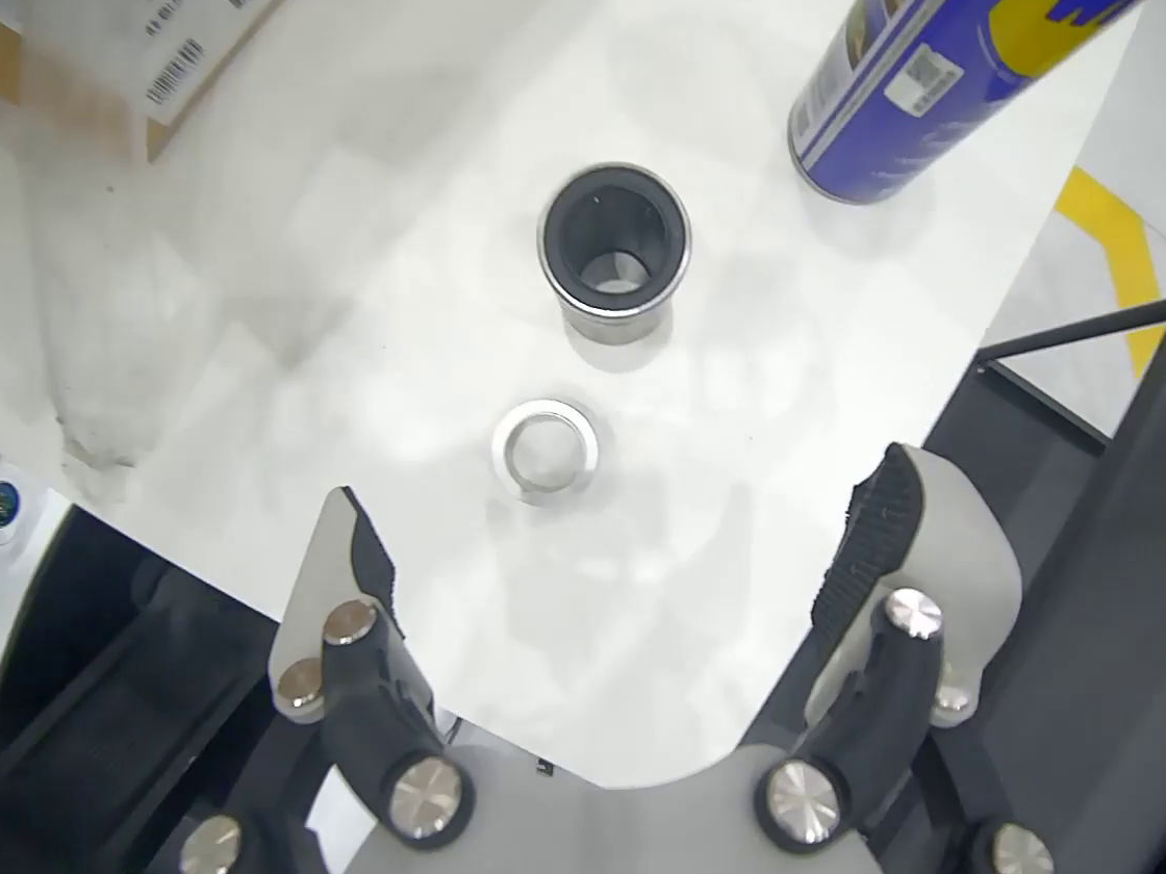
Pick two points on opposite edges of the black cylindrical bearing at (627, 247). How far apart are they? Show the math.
True span ≈ 5.0 cm
Edges: (550, 283), (687, 219)
Span in the image = √((687 - 550)² + (283 - 219)²) = 151 px
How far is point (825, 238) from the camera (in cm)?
23.1
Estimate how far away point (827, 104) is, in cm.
18.6
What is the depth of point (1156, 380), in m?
0.459
